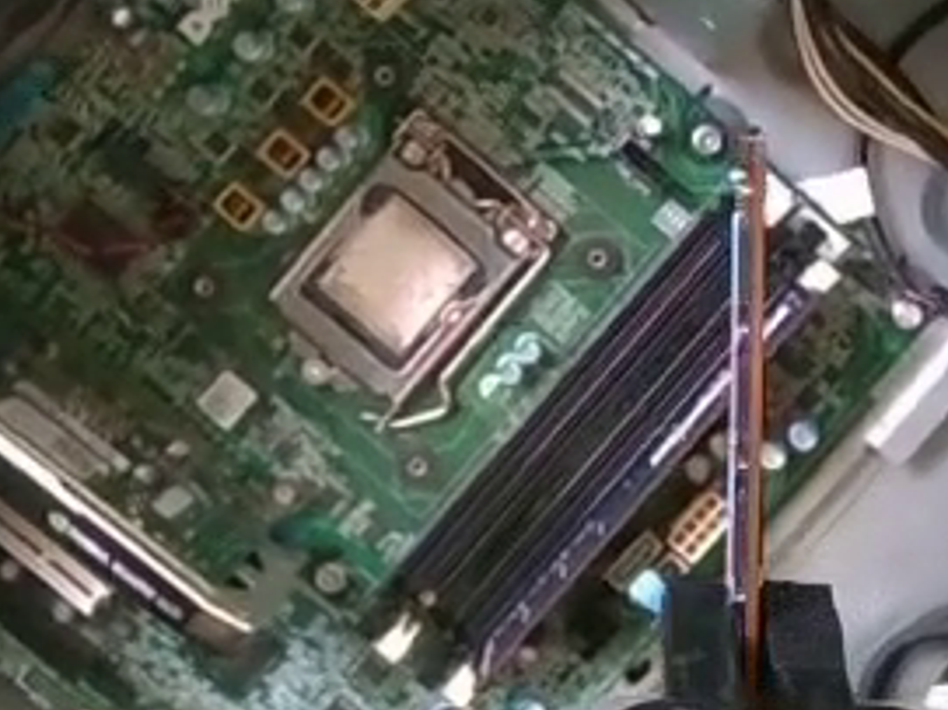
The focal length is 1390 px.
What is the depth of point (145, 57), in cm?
36.9
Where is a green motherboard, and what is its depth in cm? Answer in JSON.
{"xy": [313, 201], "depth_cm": 37.1}
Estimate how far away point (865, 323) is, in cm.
37.9
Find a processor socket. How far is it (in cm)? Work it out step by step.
Position in the image: (439, 243)
Endpoints: (343, 372), (497, 172)
Apparent size = sqrt((497 - 343)^2 + (372 - 172)^2) = 252 px
True size: about 6.8 cm
Depth = focal length * true size / apparent size = 1390 * 6.8 / 252 = 37.5 cm
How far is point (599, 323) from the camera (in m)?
0.372
